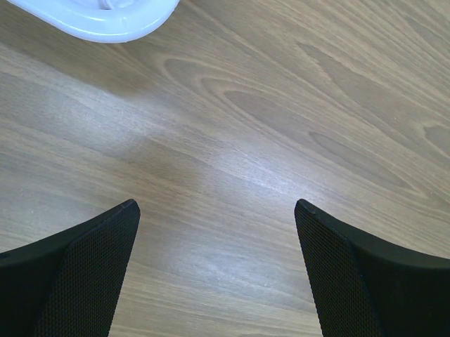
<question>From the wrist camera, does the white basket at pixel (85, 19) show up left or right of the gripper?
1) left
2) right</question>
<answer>1</answer>
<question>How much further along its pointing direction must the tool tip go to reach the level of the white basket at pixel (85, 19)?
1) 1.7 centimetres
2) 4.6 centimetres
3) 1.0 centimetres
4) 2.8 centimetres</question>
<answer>2</answer>
